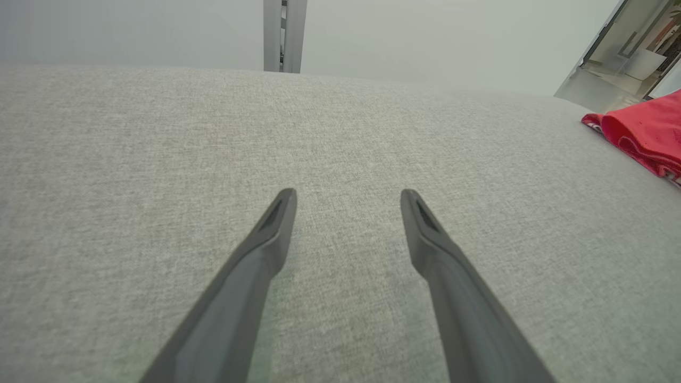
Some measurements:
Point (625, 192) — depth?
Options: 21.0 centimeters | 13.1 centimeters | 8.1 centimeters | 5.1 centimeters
21.0 centimeters
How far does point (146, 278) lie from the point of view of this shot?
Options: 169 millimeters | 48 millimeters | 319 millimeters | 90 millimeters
90 millimeters
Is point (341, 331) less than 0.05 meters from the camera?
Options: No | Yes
No
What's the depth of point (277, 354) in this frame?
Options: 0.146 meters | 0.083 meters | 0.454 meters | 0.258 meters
0.083 meters
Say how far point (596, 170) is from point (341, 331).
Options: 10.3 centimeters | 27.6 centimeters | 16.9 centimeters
27.6 centimeters
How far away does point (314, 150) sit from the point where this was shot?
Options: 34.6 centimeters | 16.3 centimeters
16.3 centimeters
